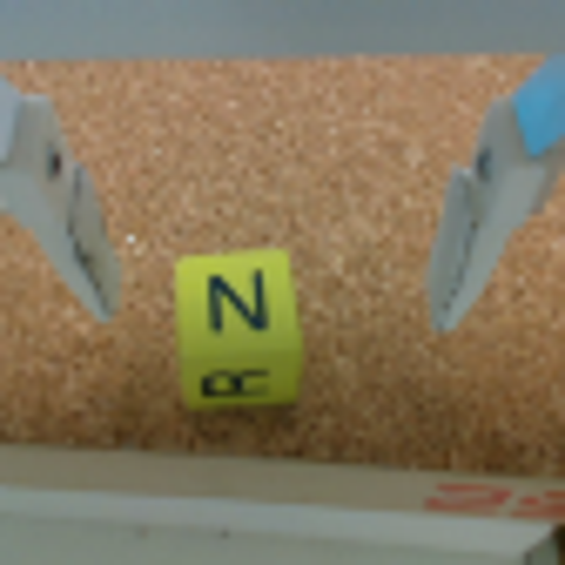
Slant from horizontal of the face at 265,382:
87 degrees
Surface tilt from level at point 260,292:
1 degree
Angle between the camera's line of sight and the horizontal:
56 degrees
